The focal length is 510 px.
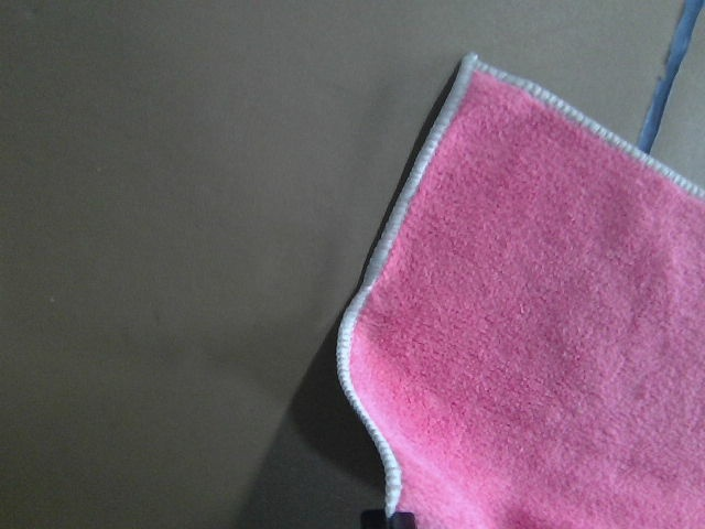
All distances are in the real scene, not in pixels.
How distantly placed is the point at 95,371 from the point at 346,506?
4.65 inches

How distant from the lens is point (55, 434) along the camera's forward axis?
199 millimetres

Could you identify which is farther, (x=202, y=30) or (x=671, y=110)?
(x=671, y=110)

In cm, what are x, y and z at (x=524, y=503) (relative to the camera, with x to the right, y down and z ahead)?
(8.0, 10.9, 23.7)

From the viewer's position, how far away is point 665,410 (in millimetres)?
250

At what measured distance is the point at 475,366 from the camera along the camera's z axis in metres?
0.229

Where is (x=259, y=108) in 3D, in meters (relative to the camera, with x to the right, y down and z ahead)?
(-0.038, -0.065, 0.210)

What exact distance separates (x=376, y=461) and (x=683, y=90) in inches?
9.03

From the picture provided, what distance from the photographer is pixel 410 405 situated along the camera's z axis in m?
0.223

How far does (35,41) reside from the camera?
0.193 metres

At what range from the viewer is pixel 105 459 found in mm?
203

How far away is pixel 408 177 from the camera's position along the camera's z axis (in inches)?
8.76

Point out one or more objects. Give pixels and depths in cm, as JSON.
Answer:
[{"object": "towel", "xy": [551, 330], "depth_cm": 23.7}]

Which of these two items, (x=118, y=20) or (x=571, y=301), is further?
(x=571, y=301)

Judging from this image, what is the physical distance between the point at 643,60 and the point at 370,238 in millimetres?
160

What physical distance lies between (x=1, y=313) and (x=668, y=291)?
0.292 meters

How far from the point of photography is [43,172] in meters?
0.195

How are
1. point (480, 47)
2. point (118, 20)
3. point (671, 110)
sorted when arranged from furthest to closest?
1. point (671, 110)
2. point (480, 47)
3. point (118, 20)
